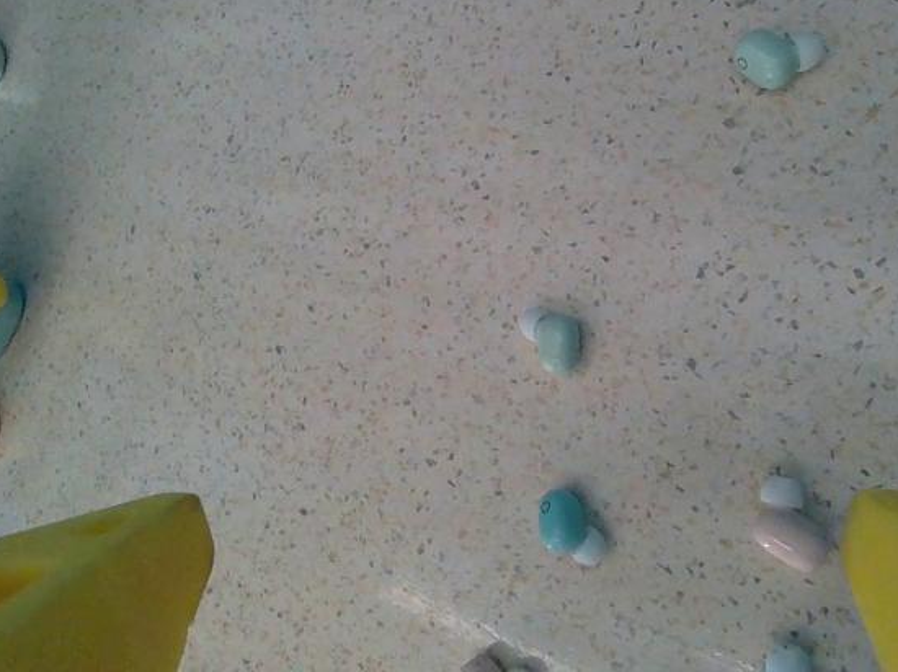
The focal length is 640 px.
Q: Which direction, left or right as seen by the camera, moves the pink earbud at (787,539) horizontally farther from the teal earbud at (562,522)?
A) left
B) right
A: B
Q: Is this statement true or false: the pink earbud at (787,539) is not to the right of the pale green earbud at (557,340)?
A) true
B) false
A: B
Q: Scanning the photo from top to bottom, which of the pale green earbud at (557,340) or the teal earbud at (562,522) would you reach last?
A) the teal earbud
B) the pale green earbud
A: A
